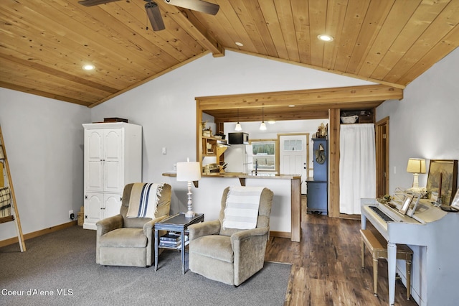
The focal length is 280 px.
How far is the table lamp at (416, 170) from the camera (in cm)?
319.9
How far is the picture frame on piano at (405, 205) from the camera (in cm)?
253.5
